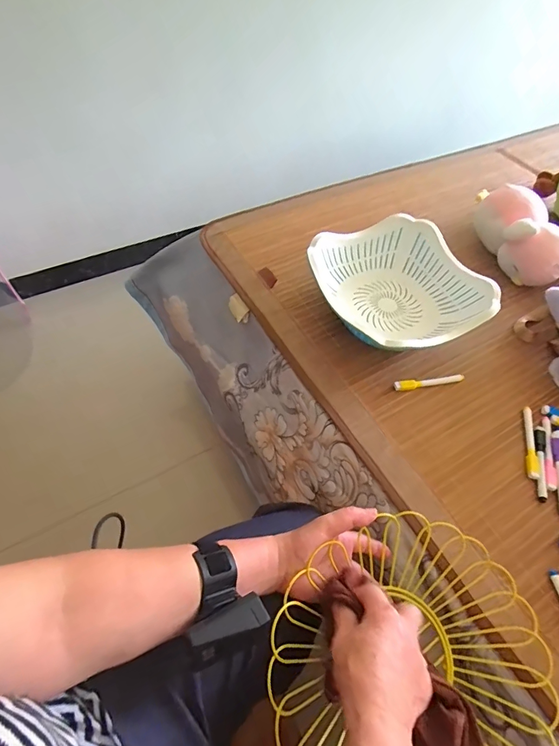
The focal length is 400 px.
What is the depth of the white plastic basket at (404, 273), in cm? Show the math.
Opposite edges: (316, 281), (496, 282)
True size across the view ≈ 30.4 cm
Size in the image = √((496 - 316)² + (282 - 281)²) = 180 px
Distance from the camera = focal length · true size / size in the image = 400 · 30.4 / 180 = 67.6 cm
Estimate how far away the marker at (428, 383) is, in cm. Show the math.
Opposite edges: (392, 386), (464, 378)
True size across the view ≈ 11.1 cm
Size in the image = √((464 - 392)² + (386 - 378)²) = 72 px
Distance from the camera = focal length · true size / size in the image = 400 · 11.1 / 72 = 61.7 cm
